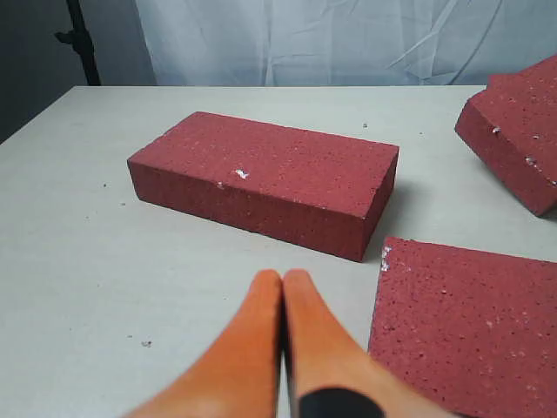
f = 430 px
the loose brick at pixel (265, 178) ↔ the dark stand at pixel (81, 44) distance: 0.51 metres
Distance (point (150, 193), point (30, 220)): 0.12 metres
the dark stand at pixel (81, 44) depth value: 0.71 metres
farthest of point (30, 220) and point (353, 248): point (30, 220)
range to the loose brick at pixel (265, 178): 0.38 metres
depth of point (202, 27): 0.68 metres
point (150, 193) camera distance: 0.43 metres
